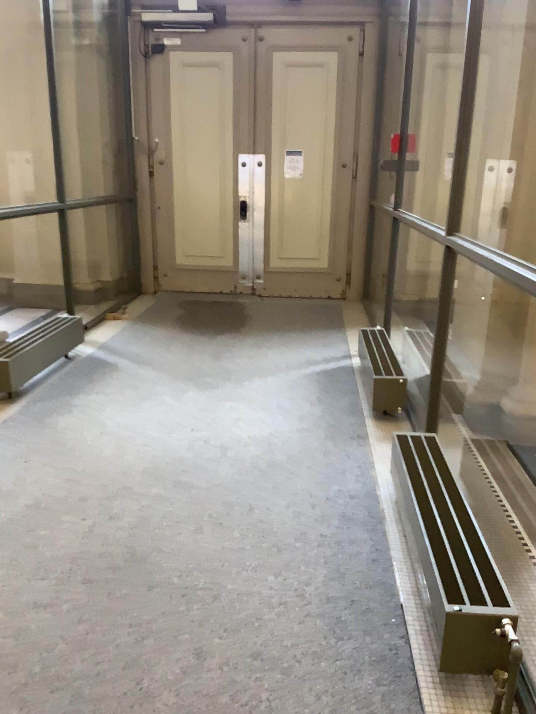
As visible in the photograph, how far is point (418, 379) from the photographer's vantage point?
3600 millimetres

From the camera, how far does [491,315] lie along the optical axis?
353 centimetres

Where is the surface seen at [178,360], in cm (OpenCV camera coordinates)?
(-70, 4, 465)

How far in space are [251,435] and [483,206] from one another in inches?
74.5

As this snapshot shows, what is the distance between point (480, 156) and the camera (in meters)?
3.43

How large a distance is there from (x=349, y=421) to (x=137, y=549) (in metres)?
1.66

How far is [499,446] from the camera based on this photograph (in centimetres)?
264

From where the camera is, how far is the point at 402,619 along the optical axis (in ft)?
6.64

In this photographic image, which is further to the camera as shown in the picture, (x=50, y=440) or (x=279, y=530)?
(x=50, y=440)

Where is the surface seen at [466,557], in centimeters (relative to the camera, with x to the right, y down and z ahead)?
(61, 63, 187)

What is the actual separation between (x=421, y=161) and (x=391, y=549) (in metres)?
3.17

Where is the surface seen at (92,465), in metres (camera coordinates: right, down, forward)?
(-0.89, 0.56, 3.02)

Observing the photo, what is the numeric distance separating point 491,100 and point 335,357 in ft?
7.10

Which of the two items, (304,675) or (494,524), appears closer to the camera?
(304,675)

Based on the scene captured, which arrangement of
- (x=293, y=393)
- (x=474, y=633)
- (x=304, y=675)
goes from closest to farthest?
(x=474, y=633)
(x=304, y=675)
(x=293, y=393)

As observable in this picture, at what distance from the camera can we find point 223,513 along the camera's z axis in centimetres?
262

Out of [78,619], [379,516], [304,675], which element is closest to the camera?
[304,675]

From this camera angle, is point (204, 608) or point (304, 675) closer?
point (304, 675)

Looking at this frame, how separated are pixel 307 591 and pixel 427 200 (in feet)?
10.2

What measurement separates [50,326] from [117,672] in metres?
3.07

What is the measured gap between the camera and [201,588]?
214 cm

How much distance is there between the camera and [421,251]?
15.1ft

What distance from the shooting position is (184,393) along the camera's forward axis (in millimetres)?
3996
